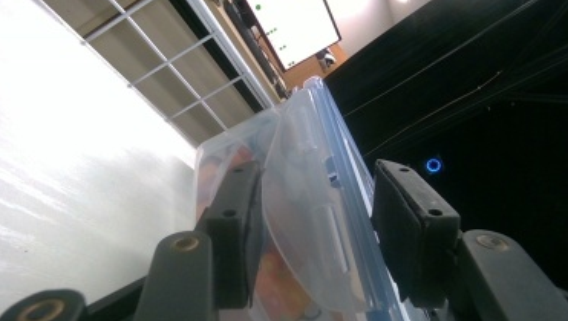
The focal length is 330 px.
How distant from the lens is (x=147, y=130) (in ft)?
0.526

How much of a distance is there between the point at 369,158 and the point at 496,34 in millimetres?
648

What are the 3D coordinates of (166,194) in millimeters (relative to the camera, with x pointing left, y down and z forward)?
(51, 15, 144)

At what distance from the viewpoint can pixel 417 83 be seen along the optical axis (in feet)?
4.266

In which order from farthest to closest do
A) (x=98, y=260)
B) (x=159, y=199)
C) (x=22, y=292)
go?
1. (x=159, y=199)
2. (x=98, y=260)
3. (x=22, y=292)

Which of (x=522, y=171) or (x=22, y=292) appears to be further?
(x=522, y=171)

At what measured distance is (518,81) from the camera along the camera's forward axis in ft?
4.174

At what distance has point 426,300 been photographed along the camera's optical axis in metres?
0.076

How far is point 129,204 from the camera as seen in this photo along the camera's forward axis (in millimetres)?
127

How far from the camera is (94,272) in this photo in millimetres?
99

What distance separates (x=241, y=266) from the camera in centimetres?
7.8

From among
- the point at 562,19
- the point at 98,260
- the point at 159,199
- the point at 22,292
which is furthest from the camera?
the point at 562,19

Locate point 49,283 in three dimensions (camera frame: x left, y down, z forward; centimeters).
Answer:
(6.2, 3.2, 8.6)

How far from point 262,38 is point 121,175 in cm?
174.2

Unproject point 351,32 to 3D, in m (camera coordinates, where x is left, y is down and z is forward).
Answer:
(-0.712, -1.348, 3.525)

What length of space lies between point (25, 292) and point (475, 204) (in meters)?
1.564

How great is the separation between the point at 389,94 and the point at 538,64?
574 mm

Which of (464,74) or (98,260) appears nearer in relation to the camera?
(98,260)

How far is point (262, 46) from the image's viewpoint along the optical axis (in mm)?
1760

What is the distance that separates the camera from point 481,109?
52.26 inches

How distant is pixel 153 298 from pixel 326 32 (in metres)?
1.859

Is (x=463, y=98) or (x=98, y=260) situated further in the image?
(x=463, y=98)

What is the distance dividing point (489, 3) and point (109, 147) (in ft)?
5.429
